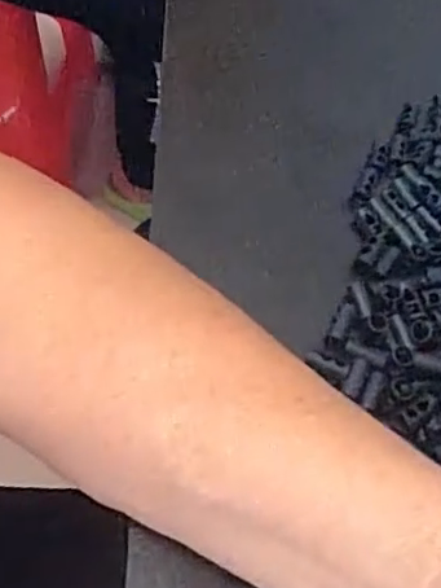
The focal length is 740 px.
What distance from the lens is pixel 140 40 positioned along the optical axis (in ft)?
2.997

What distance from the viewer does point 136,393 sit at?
239mm

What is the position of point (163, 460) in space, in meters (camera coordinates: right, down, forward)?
(-0.017, 0.050, 0.235)

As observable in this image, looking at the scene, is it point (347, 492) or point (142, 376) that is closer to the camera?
point (347, 492)

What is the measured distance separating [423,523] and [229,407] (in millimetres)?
64

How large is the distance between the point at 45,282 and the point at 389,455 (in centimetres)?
12.5

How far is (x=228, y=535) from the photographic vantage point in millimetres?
235

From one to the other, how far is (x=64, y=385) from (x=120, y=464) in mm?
31

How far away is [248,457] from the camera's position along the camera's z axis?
0.227m

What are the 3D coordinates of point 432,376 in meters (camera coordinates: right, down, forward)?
(0.086, 0.033, 0.305)

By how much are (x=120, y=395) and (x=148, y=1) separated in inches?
28.65

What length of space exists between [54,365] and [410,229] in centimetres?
18.5

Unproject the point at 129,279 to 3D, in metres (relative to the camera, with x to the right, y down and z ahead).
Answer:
(-0.031, -0.006, 0.257)

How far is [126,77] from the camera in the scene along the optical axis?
3.130ft

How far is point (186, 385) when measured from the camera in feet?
0.780

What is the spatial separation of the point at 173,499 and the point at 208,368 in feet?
0.133

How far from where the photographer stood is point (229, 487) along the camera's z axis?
22.9 centimetres

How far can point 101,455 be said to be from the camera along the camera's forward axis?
0.813 ft

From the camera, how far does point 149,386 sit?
0.783 feet
